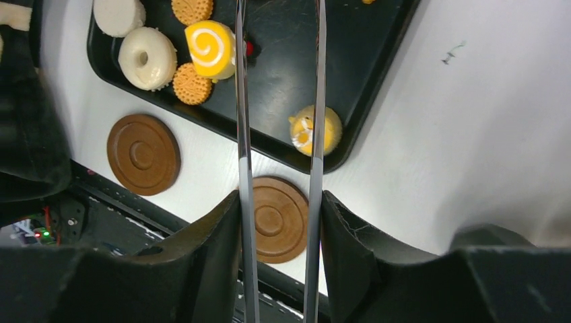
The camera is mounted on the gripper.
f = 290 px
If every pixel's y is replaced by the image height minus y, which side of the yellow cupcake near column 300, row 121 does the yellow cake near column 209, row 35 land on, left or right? Left
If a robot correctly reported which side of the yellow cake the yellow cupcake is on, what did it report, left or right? Right
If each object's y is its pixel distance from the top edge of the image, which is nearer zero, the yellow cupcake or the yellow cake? The yellow cake
